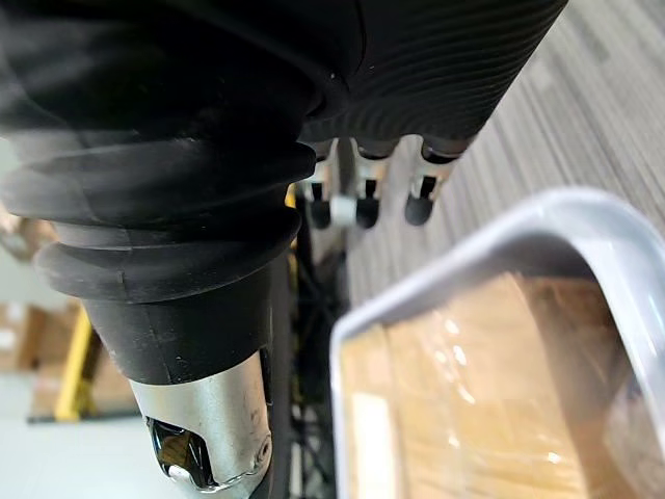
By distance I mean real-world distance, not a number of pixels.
> Determine the distance from pixel (567, 431) to pixel (597, 92). No need to be exact.
29 in
> How far back from the lens is pixel (567, 431)? No need to be exact.
6 in
> More than 50 in between the camera and pixel (597, 92)? Reply YES or NO.
NO
